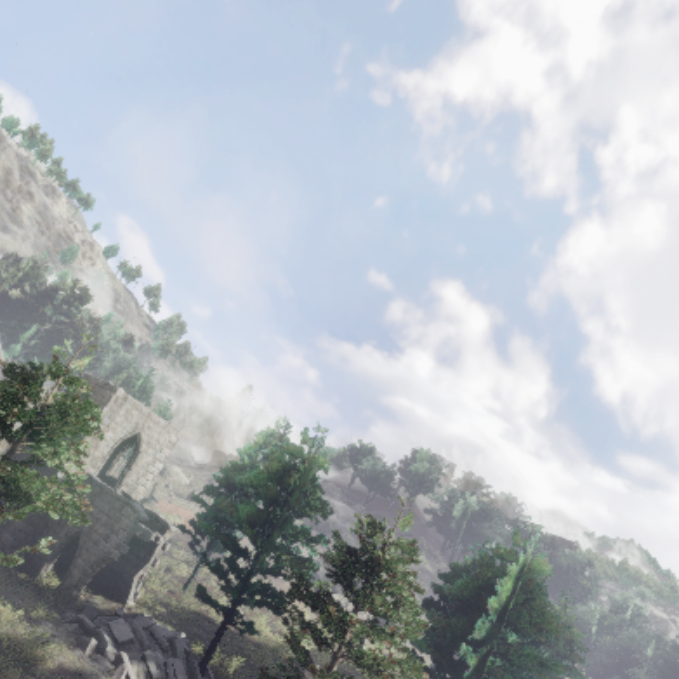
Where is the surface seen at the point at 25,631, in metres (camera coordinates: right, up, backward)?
(-12.04, -10.96, -21.72)

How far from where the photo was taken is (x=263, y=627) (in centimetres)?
3554

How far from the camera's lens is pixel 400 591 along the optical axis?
19.8 meters

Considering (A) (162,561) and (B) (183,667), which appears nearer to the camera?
(B) (183,667)

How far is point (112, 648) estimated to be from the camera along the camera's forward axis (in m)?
22.6

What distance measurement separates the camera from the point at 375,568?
807 inches

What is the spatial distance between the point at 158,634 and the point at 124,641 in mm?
1756

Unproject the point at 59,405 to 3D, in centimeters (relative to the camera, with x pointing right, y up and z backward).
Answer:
(-905, -206, -1768)

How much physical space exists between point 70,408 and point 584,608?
8124cm

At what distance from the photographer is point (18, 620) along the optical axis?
22141 mm

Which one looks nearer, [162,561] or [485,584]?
[485,584]

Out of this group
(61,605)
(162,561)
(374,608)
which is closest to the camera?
(374,608)

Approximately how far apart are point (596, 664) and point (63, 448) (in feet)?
244

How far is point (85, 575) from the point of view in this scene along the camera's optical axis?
26168mm

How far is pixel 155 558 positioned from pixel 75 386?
1500 cm

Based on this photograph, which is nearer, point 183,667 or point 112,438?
point 183,667

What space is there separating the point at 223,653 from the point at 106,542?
822 centimetres

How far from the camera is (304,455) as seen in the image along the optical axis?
28168 mm

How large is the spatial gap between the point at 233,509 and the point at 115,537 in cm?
578

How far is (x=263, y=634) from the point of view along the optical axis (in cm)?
3499

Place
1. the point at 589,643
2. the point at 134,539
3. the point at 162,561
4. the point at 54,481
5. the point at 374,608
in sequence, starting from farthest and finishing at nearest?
the point at 589,643 > the point at 162,561 > the point at 134,539 > the point at 374,608 > the point at 54,481

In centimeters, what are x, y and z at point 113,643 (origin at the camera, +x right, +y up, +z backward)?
(-918, -1207, -2325)

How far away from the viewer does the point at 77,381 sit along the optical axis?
1829 cm
